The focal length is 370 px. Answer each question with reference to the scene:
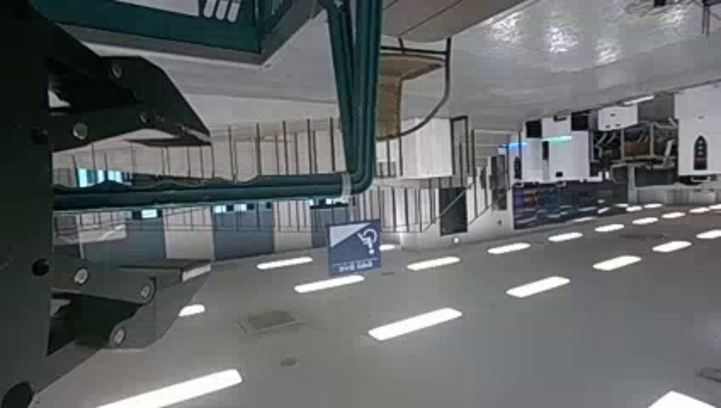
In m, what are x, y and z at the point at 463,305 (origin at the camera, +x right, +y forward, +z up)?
(1.273, 4.668, -1.231)

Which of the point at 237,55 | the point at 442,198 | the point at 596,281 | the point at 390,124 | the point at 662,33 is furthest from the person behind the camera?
the point at 442,198

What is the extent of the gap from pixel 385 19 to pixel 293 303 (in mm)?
4868

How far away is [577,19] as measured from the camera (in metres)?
2.35

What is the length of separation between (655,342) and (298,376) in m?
3.34

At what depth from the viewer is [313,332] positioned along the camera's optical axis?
165.04 inches

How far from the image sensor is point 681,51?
10.062ft

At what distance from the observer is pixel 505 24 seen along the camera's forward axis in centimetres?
235.5

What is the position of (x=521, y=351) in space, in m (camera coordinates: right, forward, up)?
(1.501, 3.479, -1.358)

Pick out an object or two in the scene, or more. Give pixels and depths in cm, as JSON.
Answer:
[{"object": "light-blue handle", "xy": [361, 94], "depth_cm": 19.3}]

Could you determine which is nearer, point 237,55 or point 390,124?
point 237,55

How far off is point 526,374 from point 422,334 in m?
1.14

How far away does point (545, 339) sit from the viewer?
12.004 ft

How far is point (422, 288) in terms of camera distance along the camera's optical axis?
535.8 cm

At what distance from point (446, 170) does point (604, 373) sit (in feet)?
10.90

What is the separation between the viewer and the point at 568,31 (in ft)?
8.25

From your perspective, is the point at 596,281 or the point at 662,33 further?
the point at 596,281

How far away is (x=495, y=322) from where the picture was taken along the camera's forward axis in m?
4.11
